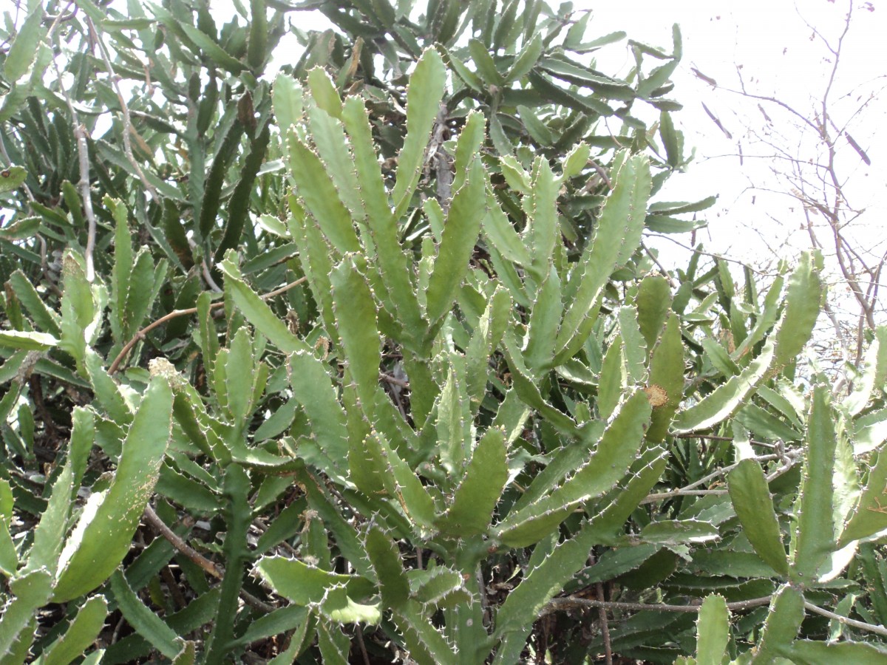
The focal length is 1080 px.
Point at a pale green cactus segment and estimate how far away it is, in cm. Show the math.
Position in the image: (383, 226)
Edge pixels: (349, 98), (415, 350)
Size in the image = √((415 - 349)² + (350 - 98)²) = 260 px
Physical size ≈ 24.7 cm
Depth = focal length × physical size / size in the image = 1080 × 24.7 / 260 = 102.6 cm
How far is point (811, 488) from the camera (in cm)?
98.1
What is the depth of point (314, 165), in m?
0.998
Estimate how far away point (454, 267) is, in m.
1.010
